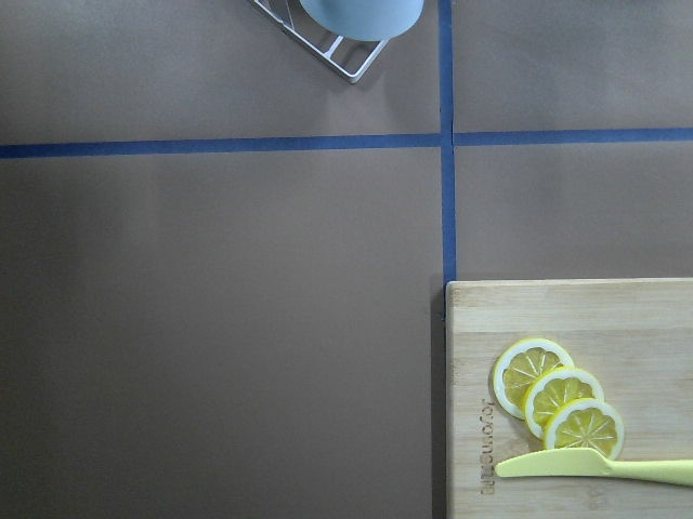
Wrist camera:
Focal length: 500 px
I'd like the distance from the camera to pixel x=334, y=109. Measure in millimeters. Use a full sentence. Relative to the camera, pixel x=334, y=109 sits at a depth of 375 mm.
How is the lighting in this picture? The lighting is dim and uneven, with the left side of the surface darker than the right.
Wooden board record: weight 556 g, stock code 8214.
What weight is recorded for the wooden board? The recorded weight of the wooden board is 556 g.
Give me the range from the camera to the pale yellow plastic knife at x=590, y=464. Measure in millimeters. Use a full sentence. In this image, the depth of the pale yellow plastic knife at x=590, y=464 is roughly 354 mm.
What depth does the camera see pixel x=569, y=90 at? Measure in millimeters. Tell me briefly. The camera depth at pixel x=569, y=90 is 373 mm.
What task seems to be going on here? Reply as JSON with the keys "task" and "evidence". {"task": "possibly food preparation or a pretend version of it", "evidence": "lemon slices and a knife lie on a wooden board"}
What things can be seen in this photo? There is a wooden board with three lemon slices and a pale yellow knife, blue tape lines on a grey surface, and part of a light blue rounded object on a white rack.
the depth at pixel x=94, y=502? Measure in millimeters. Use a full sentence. In this image, the depth of pixel x=94, y=502 is roughly 380 mm.
